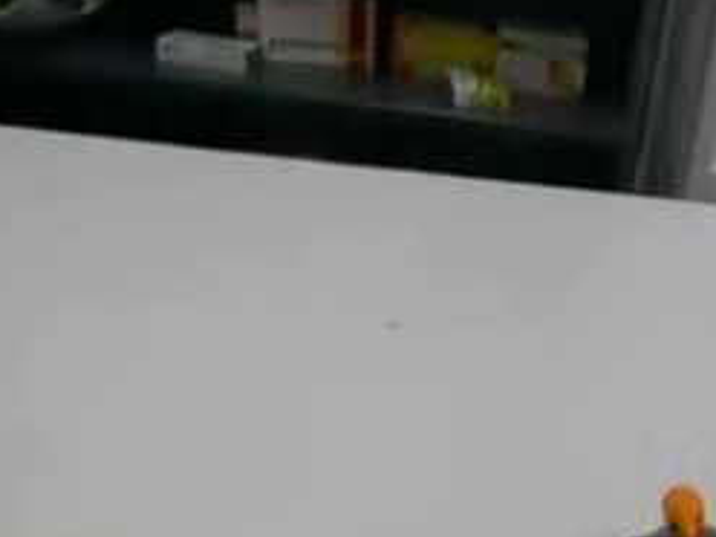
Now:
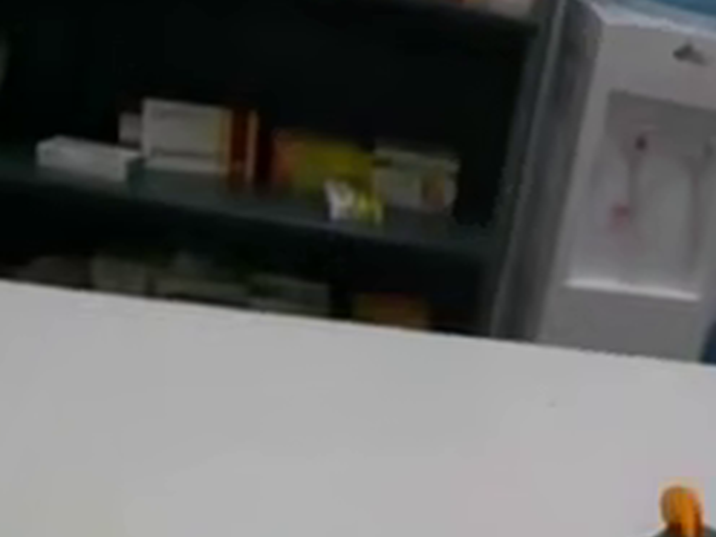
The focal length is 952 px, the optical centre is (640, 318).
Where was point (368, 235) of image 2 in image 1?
[493, 122]
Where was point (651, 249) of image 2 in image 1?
out of view
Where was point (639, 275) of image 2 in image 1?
out of view
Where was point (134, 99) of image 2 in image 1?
out of view
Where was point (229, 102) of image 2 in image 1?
out of view
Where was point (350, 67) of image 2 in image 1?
out of view
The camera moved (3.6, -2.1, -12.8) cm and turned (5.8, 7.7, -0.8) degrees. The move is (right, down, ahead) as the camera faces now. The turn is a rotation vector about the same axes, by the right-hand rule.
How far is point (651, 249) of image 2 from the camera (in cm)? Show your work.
Same point in image 1: out of view, so can't triangulate
Depth ≈ 159.0 cm
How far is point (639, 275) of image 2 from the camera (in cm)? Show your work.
Same point in image 1: out of view, so can't triangulate
Depth ≈ 160.6 cm
